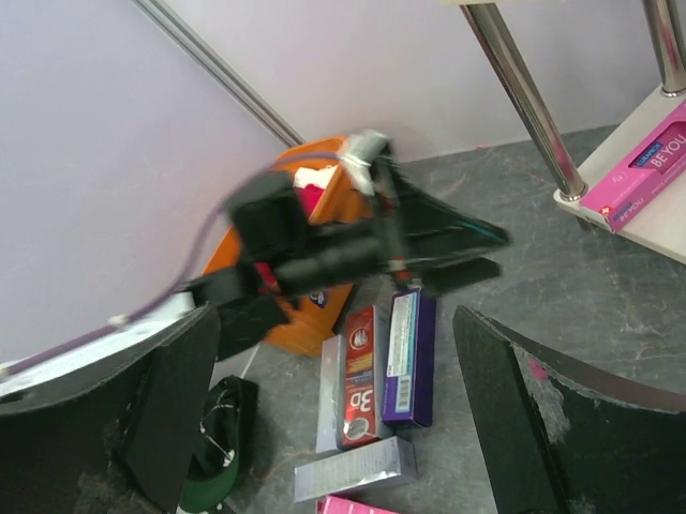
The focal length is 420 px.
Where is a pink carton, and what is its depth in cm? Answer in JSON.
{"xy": [656, 161], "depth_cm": 40.5}
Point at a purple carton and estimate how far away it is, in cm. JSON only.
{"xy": [408, 391], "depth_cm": 51.7}
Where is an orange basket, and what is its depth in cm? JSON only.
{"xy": [341, 203], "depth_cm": 67.9}
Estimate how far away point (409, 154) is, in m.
0.844
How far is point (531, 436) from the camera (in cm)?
9.0
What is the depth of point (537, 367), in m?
0.089
